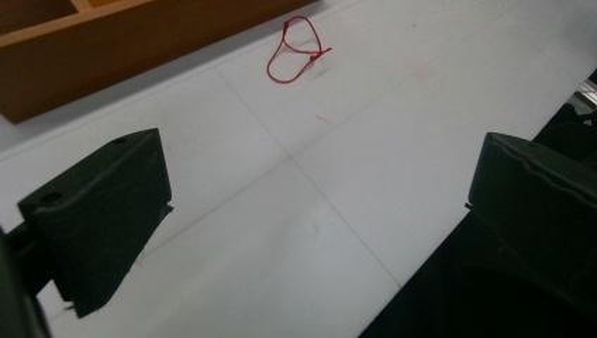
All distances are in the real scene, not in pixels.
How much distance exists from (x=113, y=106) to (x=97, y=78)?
19mm

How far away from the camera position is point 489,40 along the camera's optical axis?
31.4cm

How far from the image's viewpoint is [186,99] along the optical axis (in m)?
0.211

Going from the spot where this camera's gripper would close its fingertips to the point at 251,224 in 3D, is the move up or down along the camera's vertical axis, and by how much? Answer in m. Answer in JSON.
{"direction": "down", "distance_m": 0.038}

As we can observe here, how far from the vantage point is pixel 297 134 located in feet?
0.712

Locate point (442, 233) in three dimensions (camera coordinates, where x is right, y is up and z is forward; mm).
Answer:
(99, -44, 208)

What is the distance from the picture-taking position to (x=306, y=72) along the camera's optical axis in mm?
243

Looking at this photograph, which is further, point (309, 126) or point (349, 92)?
point (349, 92)

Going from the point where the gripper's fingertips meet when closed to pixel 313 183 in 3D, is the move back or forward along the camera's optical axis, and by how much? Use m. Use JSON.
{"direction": "forward", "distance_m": 0.095}

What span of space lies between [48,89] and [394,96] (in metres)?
0.238

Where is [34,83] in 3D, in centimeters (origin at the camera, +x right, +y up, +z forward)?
(-14.7, 4.8, 16.9)

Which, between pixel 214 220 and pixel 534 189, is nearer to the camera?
pixel 534 189

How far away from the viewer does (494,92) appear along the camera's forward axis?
0.281 m

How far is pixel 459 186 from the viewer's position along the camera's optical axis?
22.7 centimetres

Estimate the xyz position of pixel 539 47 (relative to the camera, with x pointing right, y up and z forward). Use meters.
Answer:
(0.261, 0.132, 0.327)

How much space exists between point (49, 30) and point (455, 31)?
33.2cm

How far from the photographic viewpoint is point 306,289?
174 millimetres

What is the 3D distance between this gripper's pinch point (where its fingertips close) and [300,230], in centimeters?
9.1

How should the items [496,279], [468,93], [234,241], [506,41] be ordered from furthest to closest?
[506,41] > [468,93] > [496,279] > [234,241]

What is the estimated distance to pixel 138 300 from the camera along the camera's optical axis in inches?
6.08

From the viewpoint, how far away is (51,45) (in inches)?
6.27

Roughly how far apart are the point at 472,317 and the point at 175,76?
0.252 metres

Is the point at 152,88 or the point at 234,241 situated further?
the point at 152,88

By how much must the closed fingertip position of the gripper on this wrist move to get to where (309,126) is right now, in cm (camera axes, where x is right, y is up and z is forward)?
(0.3, 2.7, 11.4)

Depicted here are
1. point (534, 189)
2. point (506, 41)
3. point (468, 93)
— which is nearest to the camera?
point (534, 189)

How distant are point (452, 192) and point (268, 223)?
13.8cm

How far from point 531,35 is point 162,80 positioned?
0.381m
